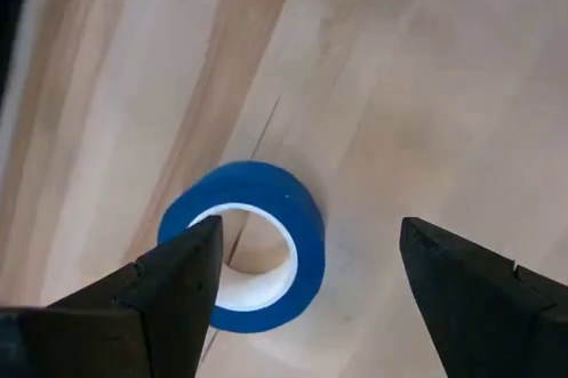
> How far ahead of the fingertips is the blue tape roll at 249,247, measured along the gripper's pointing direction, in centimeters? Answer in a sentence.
Depth-wise, along the approach, the blue tape roll at 249,247 lies in front of the fingers by 4.8 centimeters.
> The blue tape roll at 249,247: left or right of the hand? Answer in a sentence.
In the photo, the blue tape roll at 249,247 is found to the left of the gripper.
